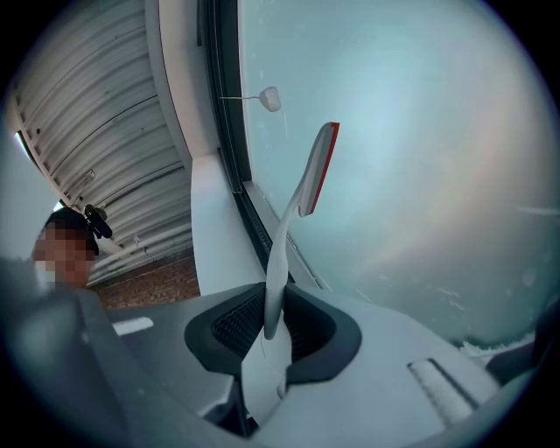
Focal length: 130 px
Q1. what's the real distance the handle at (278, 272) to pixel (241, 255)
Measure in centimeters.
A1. Around 42.3 cm

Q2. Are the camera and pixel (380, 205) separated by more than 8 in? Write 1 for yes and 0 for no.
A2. 0

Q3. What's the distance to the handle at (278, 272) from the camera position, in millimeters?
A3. Around 100 mm

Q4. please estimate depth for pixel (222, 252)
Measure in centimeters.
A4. Around 48.9 cm

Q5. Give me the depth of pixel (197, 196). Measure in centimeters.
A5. Around 67.4 cm

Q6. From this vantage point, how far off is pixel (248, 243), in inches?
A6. Around 20.5 in

